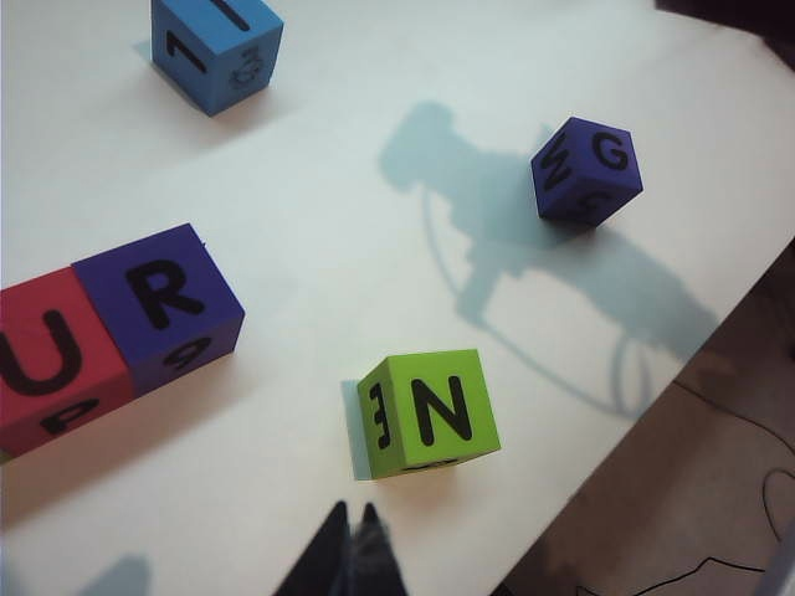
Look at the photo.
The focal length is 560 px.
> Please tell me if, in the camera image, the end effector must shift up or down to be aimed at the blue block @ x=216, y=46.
Up
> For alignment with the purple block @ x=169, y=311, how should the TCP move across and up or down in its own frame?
Left 9.2 cm; down 4.0 cm
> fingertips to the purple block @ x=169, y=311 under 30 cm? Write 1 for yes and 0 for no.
1
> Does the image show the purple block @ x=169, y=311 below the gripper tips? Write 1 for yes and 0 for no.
0
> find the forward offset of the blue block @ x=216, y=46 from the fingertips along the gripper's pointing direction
26.4 cm
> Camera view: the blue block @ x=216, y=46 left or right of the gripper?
Left
